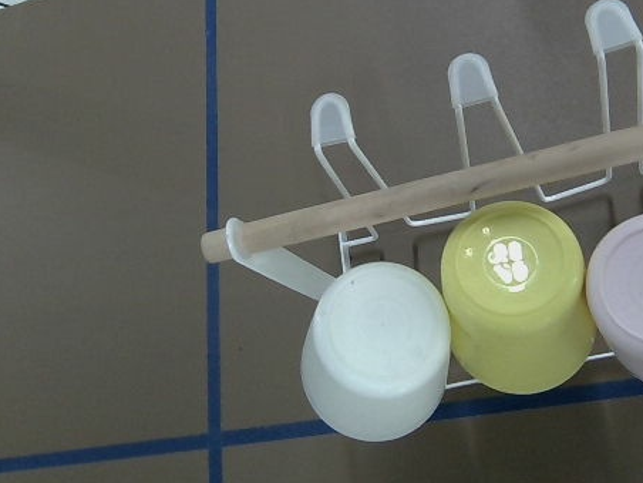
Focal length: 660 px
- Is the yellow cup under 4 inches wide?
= Yes
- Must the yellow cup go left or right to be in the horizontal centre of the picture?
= left
